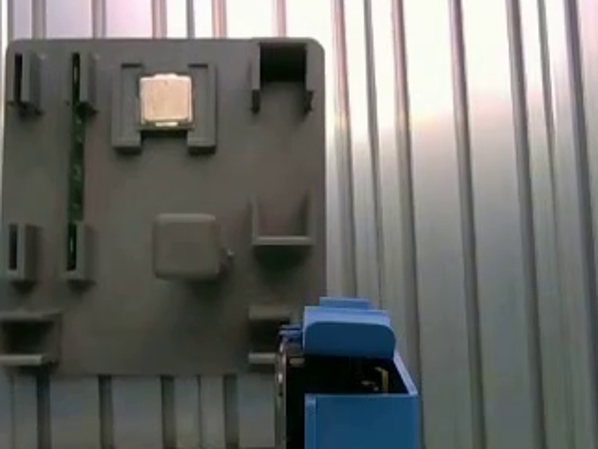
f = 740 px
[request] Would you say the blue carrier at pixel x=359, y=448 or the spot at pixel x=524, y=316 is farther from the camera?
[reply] The spot at pixel x=524, y=316.
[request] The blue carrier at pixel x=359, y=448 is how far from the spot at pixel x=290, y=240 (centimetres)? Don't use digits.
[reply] Thirty-one centimetres.
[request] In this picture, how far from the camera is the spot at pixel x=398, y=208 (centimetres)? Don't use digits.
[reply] Forty-eight centimetres.
